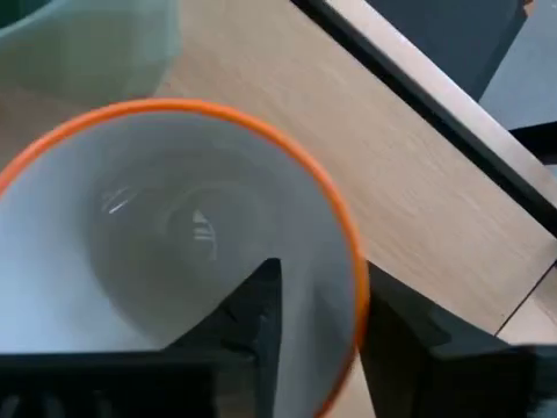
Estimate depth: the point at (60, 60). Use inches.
4.0 in
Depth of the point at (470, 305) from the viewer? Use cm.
19.2 cm
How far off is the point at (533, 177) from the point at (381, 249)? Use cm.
11.6 cm
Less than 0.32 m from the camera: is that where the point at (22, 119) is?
yes
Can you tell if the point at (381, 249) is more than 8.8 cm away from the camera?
yes
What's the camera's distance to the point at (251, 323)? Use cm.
6.7 cm
